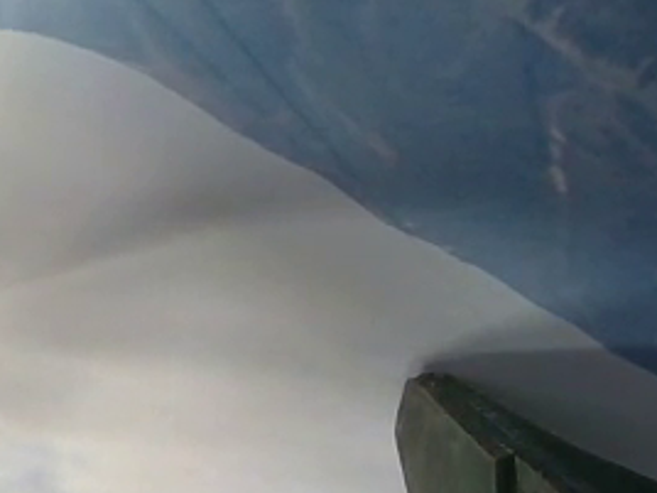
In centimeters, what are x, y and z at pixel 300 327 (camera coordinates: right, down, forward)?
(-0.5, 1.3, 15.4)

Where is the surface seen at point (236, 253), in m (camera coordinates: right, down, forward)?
(-0.014, 0.001, 0.149)

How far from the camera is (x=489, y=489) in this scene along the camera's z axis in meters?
0.11

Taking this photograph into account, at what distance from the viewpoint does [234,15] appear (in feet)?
0.39

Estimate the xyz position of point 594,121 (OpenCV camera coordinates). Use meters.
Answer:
(0.027, -0.013, 0.107)

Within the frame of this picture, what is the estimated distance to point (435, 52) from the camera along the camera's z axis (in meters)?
0.11

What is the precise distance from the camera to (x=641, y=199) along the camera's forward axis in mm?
111

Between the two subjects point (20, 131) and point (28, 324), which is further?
point (28, 324)

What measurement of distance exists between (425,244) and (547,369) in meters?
0.03

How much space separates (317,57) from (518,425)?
5.0cm

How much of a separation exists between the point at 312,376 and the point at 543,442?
5.6 cm

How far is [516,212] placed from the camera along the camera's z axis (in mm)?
120

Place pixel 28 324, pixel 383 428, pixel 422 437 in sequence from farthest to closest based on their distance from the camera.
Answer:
pixel 28 324 > pixel 383 428 > pixel 422 437

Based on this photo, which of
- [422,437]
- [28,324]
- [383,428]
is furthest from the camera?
[28,324]

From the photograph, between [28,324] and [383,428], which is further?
[28,324]

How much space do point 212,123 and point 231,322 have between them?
0.04 meters

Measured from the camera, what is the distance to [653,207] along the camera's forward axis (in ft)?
0.36

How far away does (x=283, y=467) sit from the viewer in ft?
0.60

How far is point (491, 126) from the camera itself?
0.372 ft

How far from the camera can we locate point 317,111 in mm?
124

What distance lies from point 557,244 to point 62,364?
11.1 cm

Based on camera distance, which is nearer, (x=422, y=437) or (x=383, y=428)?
(x=422, y=437)

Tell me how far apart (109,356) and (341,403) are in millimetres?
49
